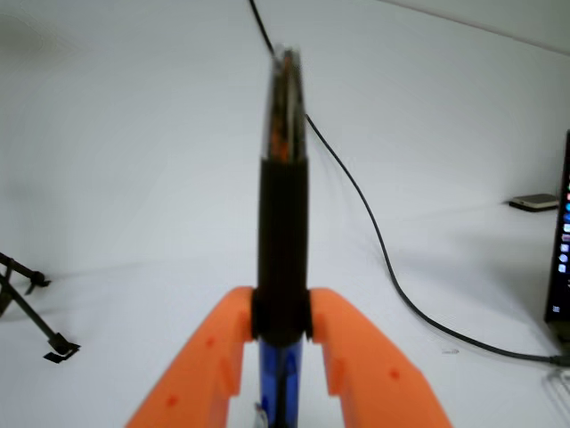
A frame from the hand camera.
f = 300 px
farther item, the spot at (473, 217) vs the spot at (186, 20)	spot at (473, 217)
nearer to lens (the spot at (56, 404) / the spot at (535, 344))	spot at (56, 404)
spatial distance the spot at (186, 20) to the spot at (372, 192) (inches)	17.0
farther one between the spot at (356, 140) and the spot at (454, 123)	spot at (454, 123)
